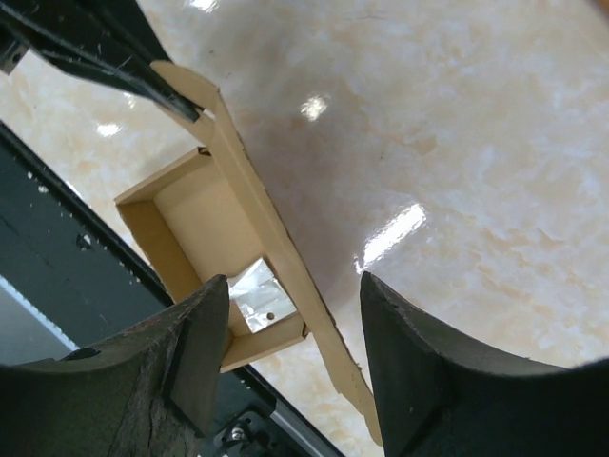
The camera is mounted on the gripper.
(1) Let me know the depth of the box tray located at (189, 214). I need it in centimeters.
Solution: 36.3 centimeters.
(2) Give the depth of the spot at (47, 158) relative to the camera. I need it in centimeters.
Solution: About 36.7 centimeters from the camera.
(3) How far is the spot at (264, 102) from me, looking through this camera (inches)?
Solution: 12.9 inches or so.
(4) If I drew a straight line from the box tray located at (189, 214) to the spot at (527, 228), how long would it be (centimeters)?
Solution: 31.1 centimeters
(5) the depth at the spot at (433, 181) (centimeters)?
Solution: Its depth is about 32.7 centimeters.
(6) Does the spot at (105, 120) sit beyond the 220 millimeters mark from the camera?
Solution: yes
